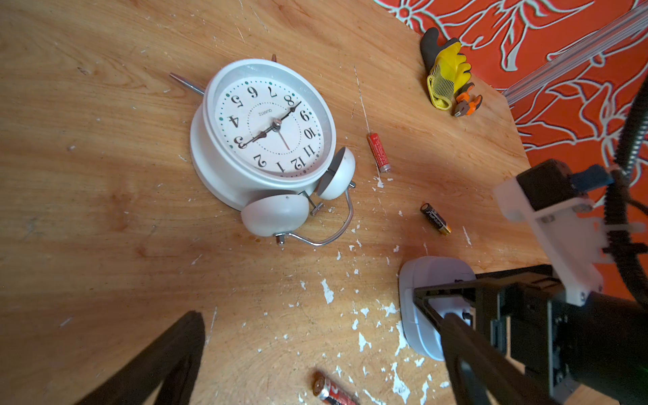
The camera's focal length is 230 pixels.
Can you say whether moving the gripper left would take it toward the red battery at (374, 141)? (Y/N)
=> N.
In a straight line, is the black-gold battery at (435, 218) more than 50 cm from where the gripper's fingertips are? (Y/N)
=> N.
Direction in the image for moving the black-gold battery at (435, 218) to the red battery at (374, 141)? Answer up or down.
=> up
